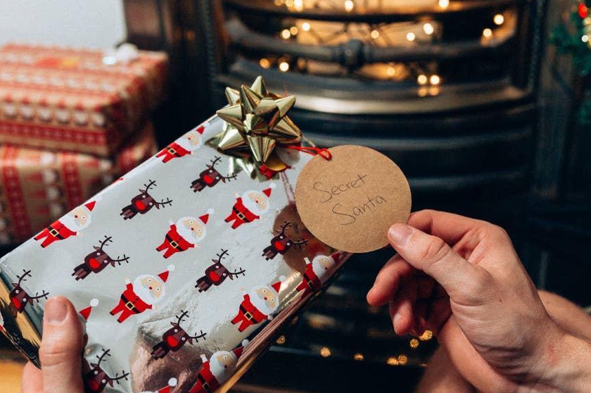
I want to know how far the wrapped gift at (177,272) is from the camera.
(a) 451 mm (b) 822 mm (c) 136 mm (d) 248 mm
a
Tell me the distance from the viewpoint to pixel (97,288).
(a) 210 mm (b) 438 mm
b
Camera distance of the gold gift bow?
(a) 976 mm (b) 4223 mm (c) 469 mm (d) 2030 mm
c
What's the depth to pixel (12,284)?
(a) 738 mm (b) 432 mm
b
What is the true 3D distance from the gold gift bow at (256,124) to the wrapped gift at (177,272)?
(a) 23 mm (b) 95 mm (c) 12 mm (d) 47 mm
b
